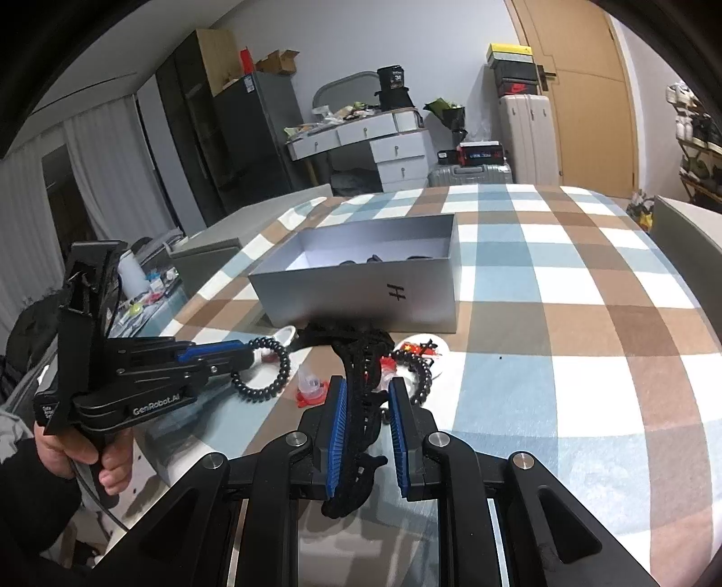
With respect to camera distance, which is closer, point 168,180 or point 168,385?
point 168,385

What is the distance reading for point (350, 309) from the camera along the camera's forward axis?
0.227m

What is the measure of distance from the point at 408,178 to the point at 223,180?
1.700 m

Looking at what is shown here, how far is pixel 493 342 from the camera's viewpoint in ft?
0.618

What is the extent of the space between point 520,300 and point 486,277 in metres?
0.050

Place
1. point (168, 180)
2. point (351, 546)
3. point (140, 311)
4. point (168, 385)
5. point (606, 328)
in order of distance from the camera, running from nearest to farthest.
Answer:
point (351, 546) → point (168, 385) → point (606, 328) → point (140, 311) → point (168, 180)

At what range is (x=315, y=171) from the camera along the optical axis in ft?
6.486

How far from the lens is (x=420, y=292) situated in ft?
0.638

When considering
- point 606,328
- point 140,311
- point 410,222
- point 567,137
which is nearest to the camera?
point 606,328

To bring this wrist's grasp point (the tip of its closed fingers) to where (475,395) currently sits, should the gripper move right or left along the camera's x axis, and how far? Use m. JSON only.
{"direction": "right", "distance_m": 0.066}

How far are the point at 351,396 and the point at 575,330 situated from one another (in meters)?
0.175

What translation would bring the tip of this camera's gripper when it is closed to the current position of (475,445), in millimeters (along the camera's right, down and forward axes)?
(58, 36, 4)

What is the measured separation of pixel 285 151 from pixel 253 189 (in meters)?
0.448

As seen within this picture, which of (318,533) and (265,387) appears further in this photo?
(265,387)

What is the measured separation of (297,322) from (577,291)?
10.52 inches

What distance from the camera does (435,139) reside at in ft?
5.644

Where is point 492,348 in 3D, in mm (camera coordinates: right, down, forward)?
(90, 25, 185)

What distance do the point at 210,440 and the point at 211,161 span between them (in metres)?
2.714

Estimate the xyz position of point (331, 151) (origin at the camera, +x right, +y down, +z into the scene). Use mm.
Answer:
(-306, -1349, 2039)

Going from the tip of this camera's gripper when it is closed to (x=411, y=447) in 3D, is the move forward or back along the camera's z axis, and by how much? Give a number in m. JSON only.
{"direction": "back", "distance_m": 0.055}

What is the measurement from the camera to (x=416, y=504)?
0.115m

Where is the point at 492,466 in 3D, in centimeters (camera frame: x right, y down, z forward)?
(3.7, 4.6, 6.8)

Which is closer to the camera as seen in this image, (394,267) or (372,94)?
(394,267)

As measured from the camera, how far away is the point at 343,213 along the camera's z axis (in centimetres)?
57.2

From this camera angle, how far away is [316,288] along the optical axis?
0.735 ft

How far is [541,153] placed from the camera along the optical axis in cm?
117.4

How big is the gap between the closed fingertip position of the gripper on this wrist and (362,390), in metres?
0.004
